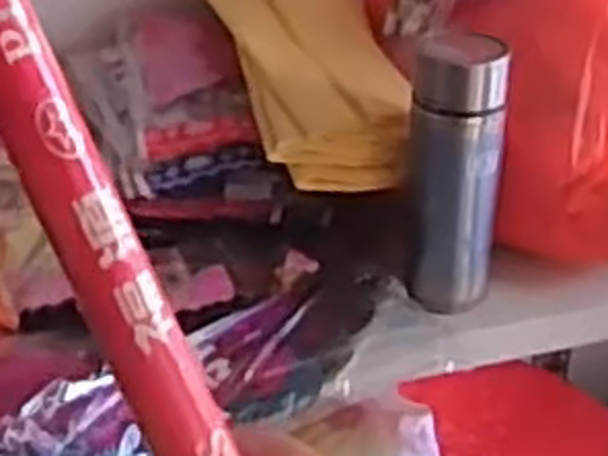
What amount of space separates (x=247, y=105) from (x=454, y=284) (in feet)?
0.670

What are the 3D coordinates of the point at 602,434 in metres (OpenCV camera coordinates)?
(0.309, 0.213, 1.236)

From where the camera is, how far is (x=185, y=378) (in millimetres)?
345

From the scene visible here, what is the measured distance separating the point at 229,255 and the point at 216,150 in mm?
79

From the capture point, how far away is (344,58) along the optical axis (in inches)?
35.41

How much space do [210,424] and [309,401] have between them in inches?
16.80

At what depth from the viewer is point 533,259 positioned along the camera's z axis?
35.12 inches

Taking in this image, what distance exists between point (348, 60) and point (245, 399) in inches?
10.75

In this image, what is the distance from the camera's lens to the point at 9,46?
0.320m

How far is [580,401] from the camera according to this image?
1272 millimetres

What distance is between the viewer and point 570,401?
1274mm

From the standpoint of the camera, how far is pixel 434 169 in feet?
2.701

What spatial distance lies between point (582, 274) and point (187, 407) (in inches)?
22.37

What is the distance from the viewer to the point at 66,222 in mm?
329

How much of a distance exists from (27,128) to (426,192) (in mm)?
539

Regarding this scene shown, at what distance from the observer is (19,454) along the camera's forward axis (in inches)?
27.94

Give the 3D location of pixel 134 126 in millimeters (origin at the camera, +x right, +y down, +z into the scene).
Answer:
(-126, -77, 906)

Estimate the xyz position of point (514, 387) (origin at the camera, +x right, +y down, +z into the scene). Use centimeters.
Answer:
(22.5, 16.9, 127.8)
